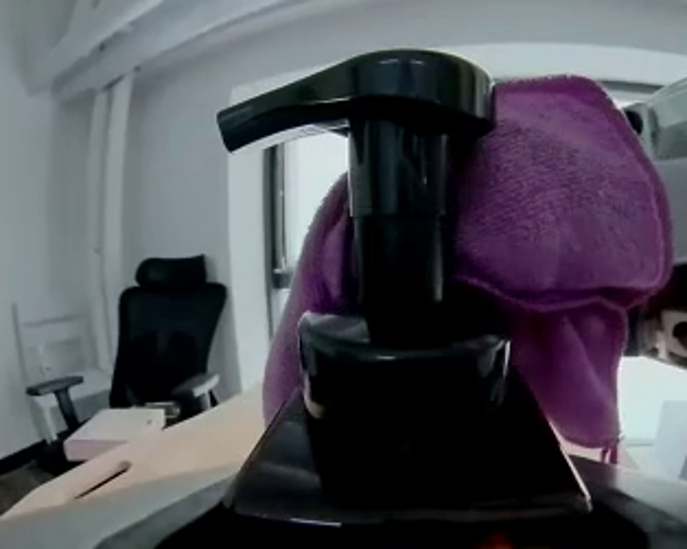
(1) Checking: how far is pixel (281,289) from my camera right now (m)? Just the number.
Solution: 1.68
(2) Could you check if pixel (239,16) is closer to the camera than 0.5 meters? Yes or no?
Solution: No
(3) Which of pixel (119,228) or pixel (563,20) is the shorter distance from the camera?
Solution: pixel (563,20)
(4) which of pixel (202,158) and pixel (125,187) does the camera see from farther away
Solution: pixel (125,187)
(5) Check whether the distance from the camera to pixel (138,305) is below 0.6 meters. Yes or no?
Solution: No
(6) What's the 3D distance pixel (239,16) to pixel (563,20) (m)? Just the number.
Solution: 1.18
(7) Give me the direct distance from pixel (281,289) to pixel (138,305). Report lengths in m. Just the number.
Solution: 0.67
